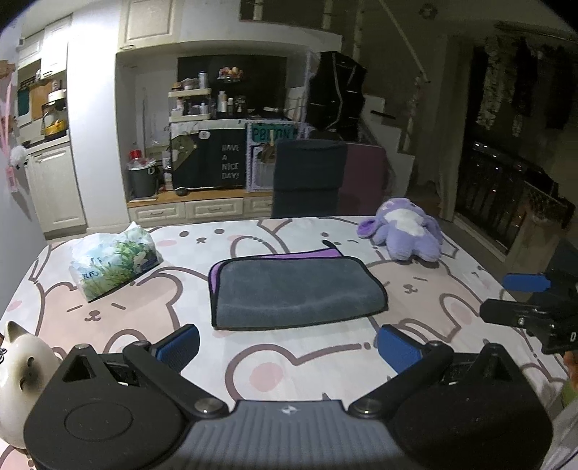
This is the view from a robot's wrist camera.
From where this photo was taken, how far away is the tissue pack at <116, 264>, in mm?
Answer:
I'd say 422 mm.
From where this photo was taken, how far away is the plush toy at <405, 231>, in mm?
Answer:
I'd say 590 mm.
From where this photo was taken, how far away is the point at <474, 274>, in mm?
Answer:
I'd say 582 mm.
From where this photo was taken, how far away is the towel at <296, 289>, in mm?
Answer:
I'd say 477 mm.
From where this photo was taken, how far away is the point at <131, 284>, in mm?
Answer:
I'd say 461 mm.
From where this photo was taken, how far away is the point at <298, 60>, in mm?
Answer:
I'd say 1735 mm.
